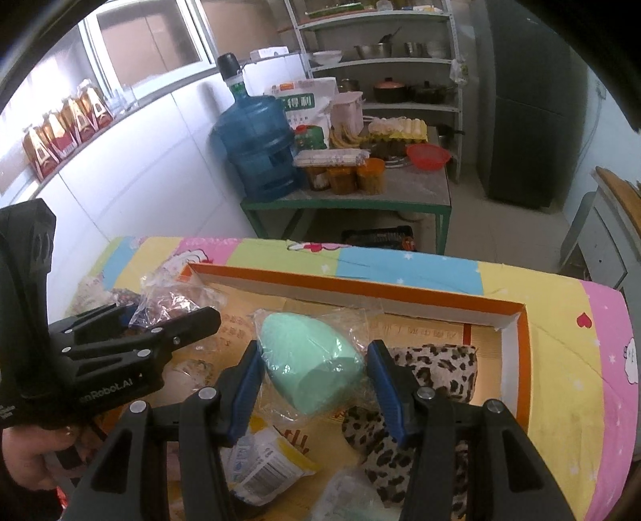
distance camera to point 298,127:
95cm
point 469,198–point 288,84 distance:
134cm
greater camera distance (point 110,278, point 453,120):
point 453,120
lens-to-point 195,104 distance:
63cm
point 288,84 distance from lens:
84cm
point 469,198 camera depth:
140cm
sensor-to-point 346,225 distance:
145cm
